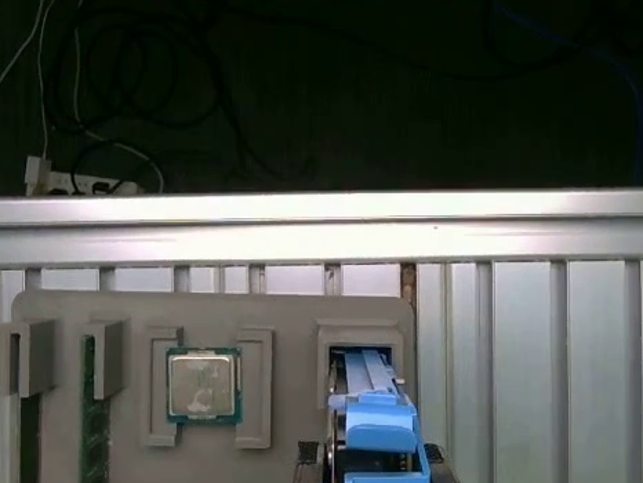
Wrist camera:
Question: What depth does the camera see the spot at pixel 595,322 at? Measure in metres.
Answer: approx. 0.284 m

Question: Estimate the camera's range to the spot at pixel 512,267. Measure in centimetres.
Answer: approx. 28.6 cm

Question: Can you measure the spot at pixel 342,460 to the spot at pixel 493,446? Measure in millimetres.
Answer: approx. 181 mm

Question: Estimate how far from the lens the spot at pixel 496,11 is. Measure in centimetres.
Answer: approx. 111.8 cm

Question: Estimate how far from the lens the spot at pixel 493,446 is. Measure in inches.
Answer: approx. 11.2 in

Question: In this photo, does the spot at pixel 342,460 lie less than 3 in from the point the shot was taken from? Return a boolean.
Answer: false

